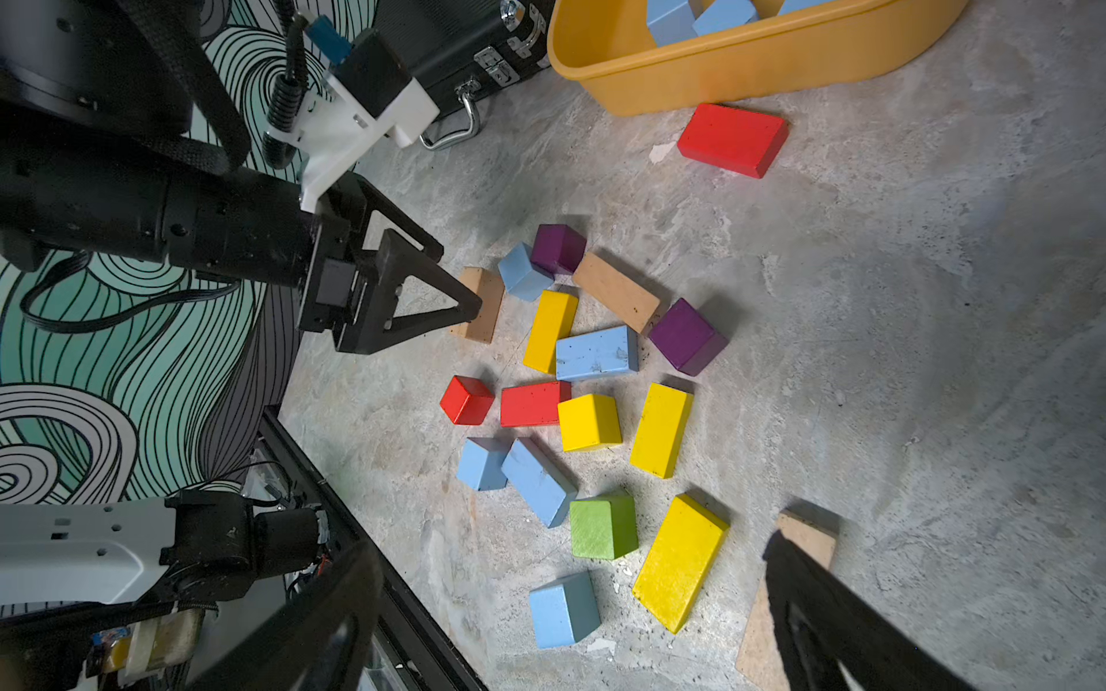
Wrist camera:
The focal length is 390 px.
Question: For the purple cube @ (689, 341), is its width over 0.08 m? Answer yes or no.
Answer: No.

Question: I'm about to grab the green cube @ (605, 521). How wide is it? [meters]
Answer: 0.040 m.

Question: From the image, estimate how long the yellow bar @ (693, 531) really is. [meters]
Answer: 0.063 m.

